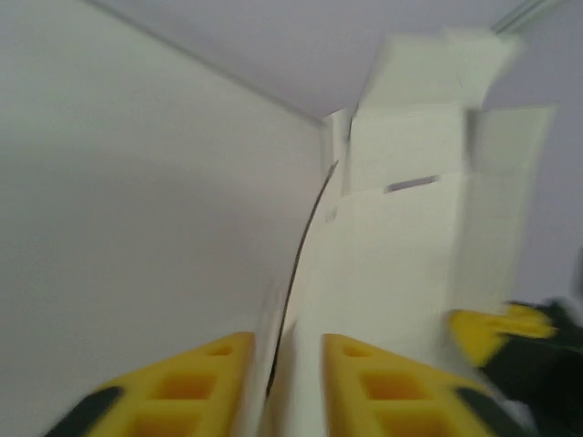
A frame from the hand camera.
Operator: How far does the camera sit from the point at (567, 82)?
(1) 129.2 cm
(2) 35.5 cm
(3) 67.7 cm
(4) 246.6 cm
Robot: (3) 67.7 cm
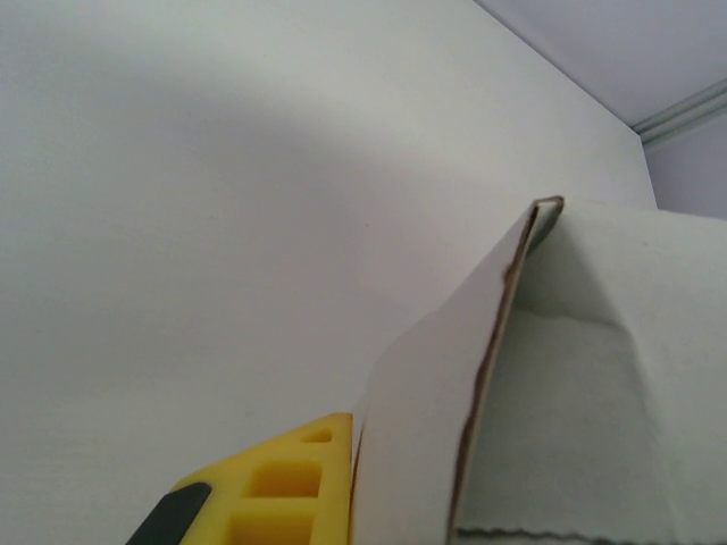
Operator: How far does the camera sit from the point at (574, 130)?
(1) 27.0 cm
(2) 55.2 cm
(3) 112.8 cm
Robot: (2) 55.2 cm
